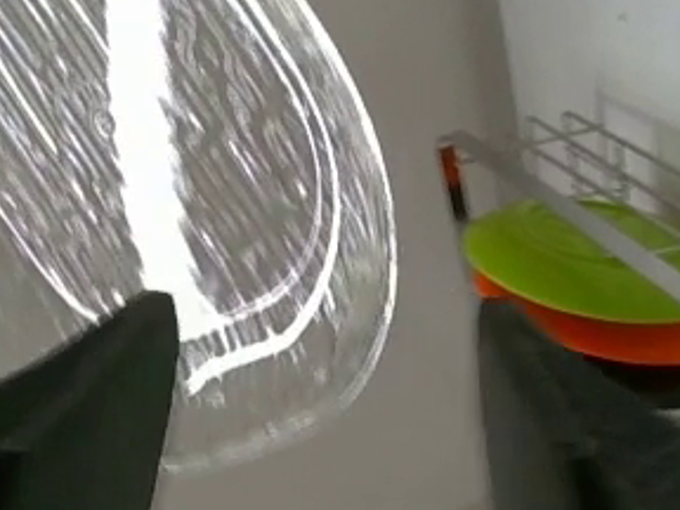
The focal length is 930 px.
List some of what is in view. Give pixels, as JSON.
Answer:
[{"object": "clear plate", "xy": [90, 60]}]

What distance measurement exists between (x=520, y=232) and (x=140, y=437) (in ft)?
1.312

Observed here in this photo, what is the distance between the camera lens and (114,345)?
4.68 inches

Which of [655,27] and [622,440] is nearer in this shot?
[622,440]

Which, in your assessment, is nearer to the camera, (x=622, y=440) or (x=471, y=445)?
(x=622, y=440)

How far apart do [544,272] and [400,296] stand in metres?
0.342

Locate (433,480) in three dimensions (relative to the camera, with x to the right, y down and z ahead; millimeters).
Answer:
(92, 221, 921)

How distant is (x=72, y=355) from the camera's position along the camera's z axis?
0.114m

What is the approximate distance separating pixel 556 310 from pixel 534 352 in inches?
14.65

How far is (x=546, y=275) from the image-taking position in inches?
18.79

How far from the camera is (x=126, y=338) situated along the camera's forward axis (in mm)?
124

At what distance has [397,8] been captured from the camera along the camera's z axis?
27.74 inches

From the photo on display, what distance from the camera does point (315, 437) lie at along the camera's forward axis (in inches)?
33.46

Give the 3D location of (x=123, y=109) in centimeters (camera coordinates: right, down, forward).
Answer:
(-4.8, -3.2, 20.5)

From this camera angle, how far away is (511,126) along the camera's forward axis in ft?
2.558

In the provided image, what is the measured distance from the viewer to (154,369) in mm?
139

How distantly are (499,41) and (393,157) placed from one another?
0.417 feet

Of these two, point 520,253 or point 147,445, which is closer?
point 147,445
